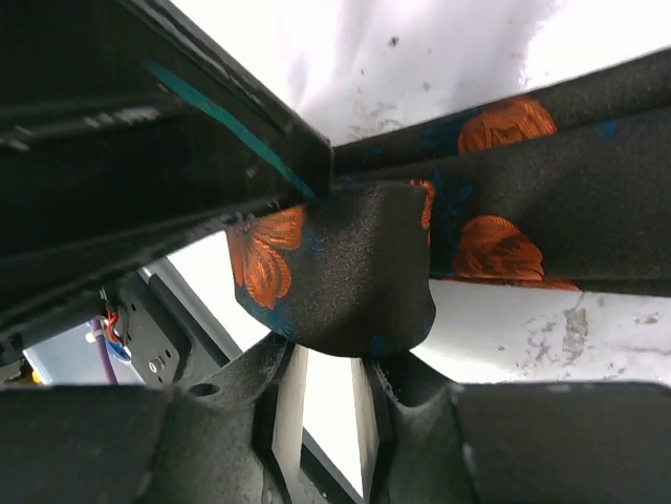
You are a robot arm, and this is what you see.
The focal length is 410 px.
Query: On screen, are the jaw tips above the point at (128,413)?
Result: Yes
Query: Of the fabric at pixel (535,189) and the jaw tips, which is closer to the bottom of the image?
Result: The jaw tips
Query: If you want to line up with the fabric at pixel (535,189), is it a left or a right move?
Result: Right
